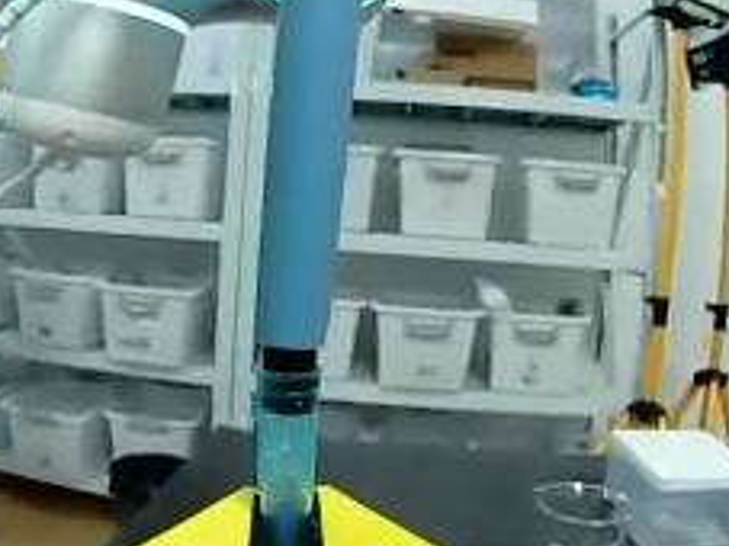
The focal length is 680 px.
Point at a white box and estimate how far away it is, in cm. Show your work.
Pixel: (444, 184)
Edge pixels: (403, 192), (492, 192)
Size in pixels = 492 - 403 = 89 px
Actual size ≈ 24.7 cm
Depth = focal length * actual size / size in pixels = 680 * 24.7 / 89 = 188.7 cm
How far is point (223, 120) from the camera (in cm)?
227.3
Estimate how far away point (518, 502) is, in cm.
55.3
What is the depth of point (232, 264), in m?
1.90
